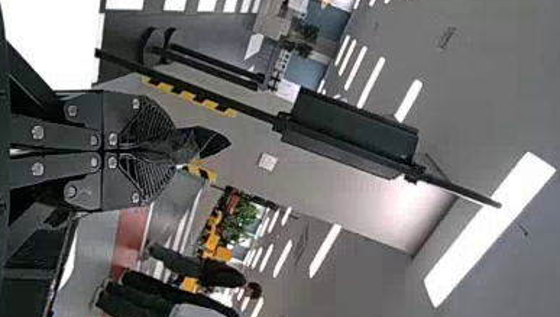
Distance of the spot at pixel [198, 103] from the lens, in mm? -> Around 2372 millimeters
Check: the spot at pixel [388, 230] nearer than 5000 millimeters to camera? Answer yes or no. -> Yes
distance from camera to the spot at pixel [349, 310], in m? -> Around 3.675 meters
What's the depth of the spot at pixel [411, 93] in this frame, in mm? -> Around 4093 millimeters
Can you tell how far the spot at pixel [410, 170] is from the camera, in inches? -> Around 64.9 inches
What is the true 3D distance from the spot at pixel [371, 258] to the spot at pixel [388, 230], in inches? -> Around 42.0 inches
